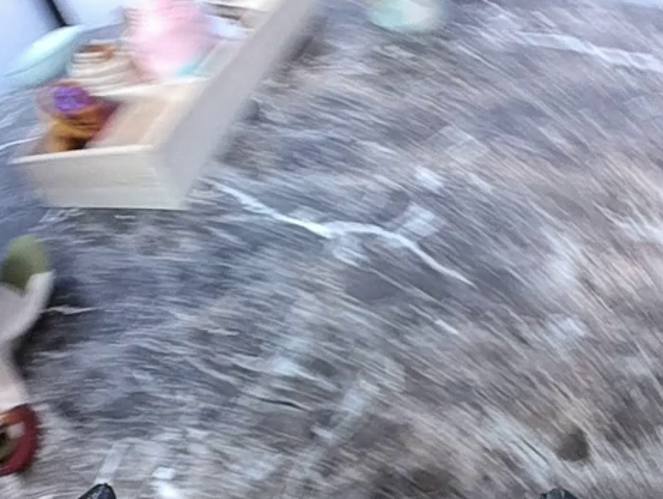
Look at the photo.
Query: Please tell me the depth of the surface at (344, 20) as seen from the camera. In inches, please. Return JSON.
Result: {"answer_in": 18.0}
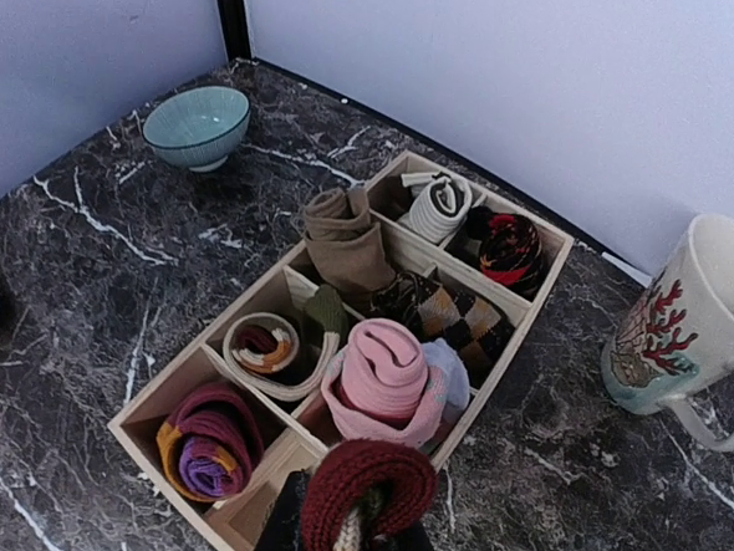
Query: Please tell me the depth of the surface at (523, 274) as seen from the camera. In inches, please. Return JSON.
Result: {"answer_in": 10.8}
